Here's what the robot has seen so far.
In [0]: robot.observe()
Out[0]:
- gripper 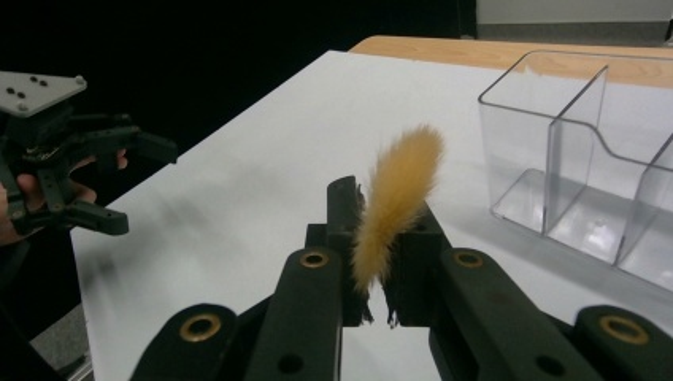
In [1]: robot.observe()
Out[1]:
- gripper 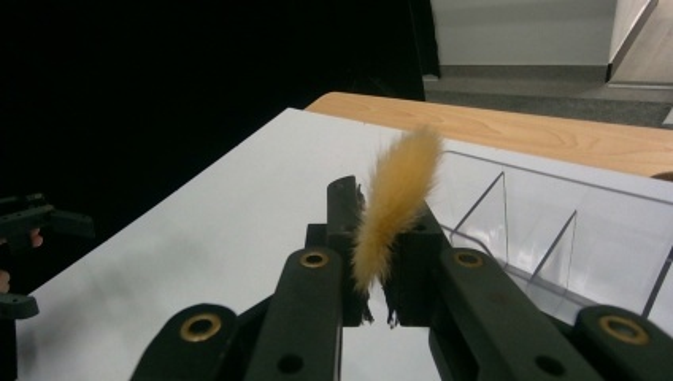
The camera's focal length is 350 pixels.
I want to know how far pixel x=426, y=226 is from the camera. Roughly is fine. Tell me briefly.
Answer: The distance between the lens and pixel x=426, y=226 is 0.08 m.
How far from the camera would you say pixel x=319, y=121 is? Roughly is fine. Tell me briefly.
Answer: Pixel x=319, y=121 sits 0.56 m from the camera.
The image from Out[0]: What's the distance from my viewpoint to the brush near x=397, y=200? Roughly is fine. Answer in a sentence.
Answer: In camera coordinates, the brush near x=397, y=200 has a depth of 0.08 m.
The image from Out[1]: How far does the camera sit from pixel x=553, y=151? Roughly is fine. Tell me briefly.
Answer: Pixel x=553, y=151 has a depth from the camera of 0.37 m.
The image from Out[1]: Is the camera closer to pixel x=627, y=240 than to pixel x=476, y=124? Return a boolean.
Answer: True
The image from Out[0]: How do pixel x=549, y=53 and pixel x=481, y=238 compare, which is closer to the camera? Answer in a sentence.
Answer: Of pixel x=549, y=53 and pixel x=481, y=238, the lower depth value goes to pixel x=549, y=53.
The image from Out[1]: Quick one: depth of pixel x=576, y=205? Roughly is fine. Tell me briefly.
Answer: The camera depth at pixel x=576, y=205 is 0.21 m.
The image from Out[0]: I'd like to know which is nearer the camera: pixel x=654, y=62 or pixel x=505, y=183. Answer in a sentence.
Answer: When pixel x=654, y=62 and pixel x=505, y=183 are compared by distance to the camera, the closer is pixel x=654, y=62.
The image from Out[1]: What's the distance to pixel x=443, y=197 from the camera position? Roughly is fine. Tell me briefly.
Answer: Looking through the camera, pixel x=443, y=197 is about 0.26 m away.
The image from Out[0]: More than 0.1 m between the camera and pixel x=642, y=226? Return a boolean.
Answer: True
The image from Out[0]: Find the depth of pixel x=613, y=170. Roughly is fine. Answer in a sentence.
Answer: The estimated depth of pixel x=613, y=170 from the camera is 0.16 m.
